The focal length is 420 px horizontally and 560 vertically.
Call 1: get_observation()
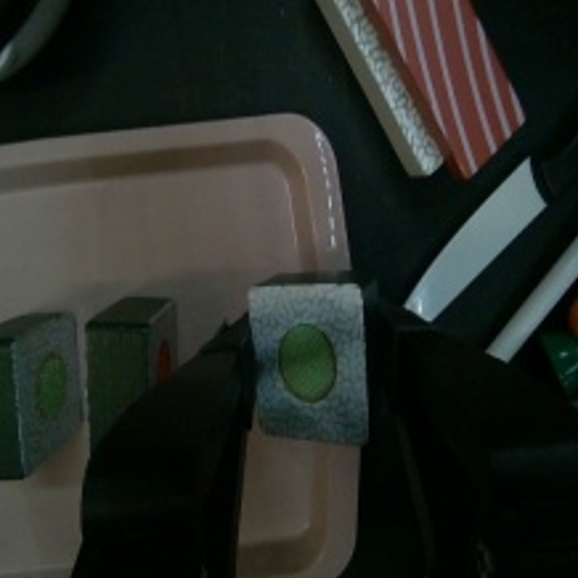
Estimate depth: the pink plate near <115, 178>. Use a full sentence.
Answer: The camera is separated from the pink plate near <115, 178> by 17.5cm.
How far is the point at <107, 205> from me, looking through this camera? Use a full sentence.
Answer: The range from the camera to the point at <107, 205> is 17.7cm.
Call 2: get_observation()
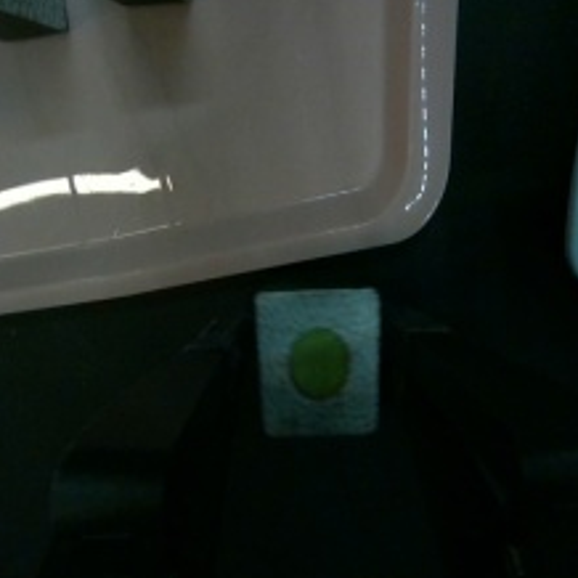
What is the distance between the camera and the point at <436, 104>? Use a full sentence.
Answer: The distance from the camera to the point at <436, 104> is 12.3cm.
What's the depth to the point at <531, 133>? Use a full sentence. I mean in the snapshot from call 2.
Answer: The camera sees the point at <531, 133> at a depth of 12.9cm.
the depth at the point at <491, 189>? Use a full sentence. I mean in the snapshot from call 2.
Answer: The point at <491, 189> is at a depth of 13.3cm.
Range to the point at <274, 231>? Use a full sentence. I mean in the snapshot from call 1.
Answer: The depth of the point at <274, 231> is 17.8cm.
